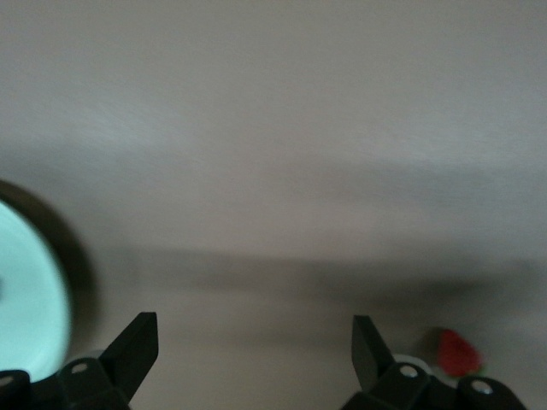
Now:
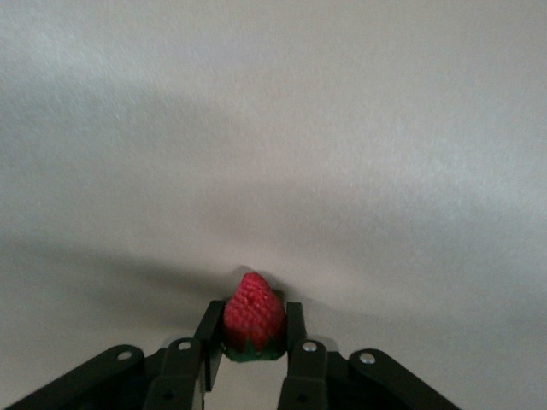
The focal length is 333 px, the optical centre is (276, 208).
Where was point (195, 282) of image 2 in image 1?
[416, 331]
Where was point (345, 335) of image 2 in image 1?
[508, 343]
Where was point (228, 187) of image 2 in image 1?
[427, 276]
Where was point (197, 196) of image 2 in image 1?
[411, 284]
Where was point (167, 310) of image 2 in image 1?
[403, 350]
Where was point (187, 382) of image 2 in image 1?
on the gripper
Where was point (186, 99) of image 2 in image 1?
[397, 236]
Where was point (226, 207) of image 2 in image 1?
[427, 287]
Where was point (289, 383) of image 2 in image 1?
on the gripper
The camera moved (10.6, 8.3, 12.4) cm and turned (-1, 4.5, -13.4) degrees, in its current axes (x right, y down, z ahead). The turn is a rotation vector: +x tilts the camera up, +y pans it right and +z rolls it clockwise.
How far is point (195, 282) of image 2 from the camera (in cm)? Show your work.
Match in image 1: (416, 331)
Lens distortion: small
With the camera's turn undone = (416, 331) rotated by (1, -4.5, 13.4) degrees = (355, 347)
Disparity in x = 355 - 195 = 160 px
Pixels from centre = 355 - 276 = 79 px
Depth = (focal length × move right - pixels from centre × move ahead) / disparity = (333 × 10.6 - 79 × 12.4) / 160 = (3529.8 - 979.6) / 160 = 2550.2 / 160 = 15.9 cm
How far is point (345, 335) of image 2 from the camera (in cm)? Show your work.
Match in image 1: (508, 343)
Lens distortion: small
With the camera's turn undone = (508, 343) rotated by (1, -4.5, 13.4) degrees = (436, 375)
Disparity in x = 436 - 345 = 91 px
Pixels from centre = 436 - 276 = 160 px
Depth = (focal length × move right - pixels from centre × move ahead) / disparity = (333 × 10.6 - 160 × 12.4) / 91 = (3529.8 - 1984) / 91 = 1545.8 / 91 = 17.0 cm
